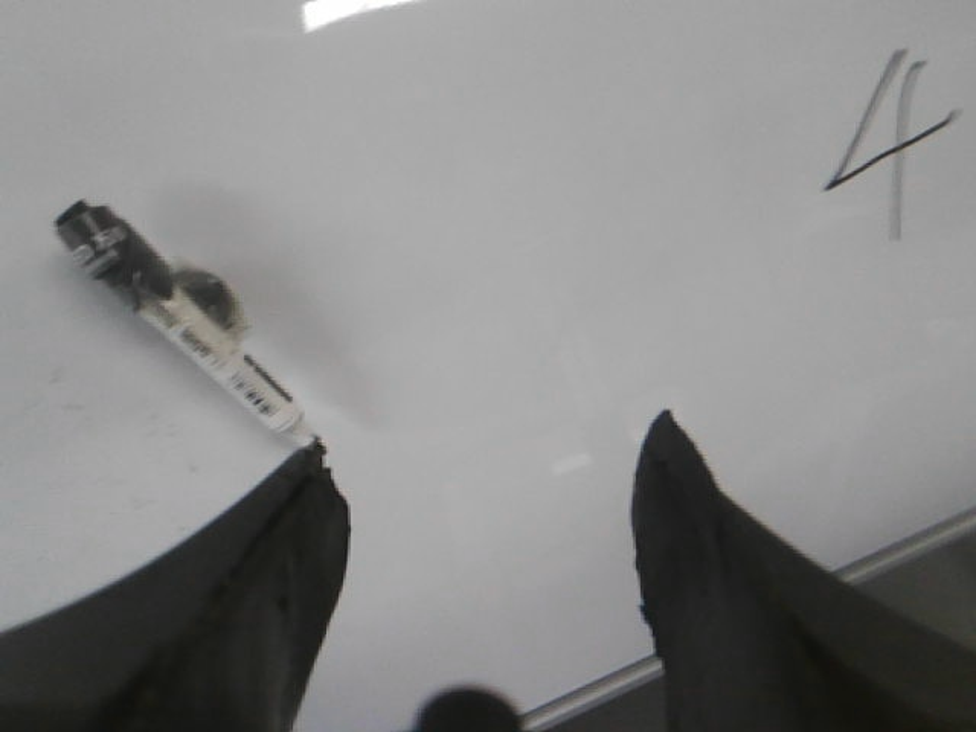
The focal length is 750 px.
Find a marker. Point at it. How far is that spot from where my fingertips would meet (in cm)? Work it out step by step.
Where the fingertips would meet: pixel (486, 548), depth ≈ 11.6 cm
Marker: pixel (188, 304), depth ≈ 28.0 cm
Forward = object depth - fingertip depth = 28.0 - 11.6 = 16.4 cm
Right of the fingertips ≈ -11.1 cm
Down from the fingertips ≈ -4.4 cm
Distance = √(forward² + right² + down²) = √(16.4² + (-11.1)² + (-4.4)²) = 20.3 cm
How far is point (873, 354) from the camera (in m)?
0.405
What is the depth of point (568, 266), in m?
0.337
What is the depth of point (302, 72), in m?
0.282
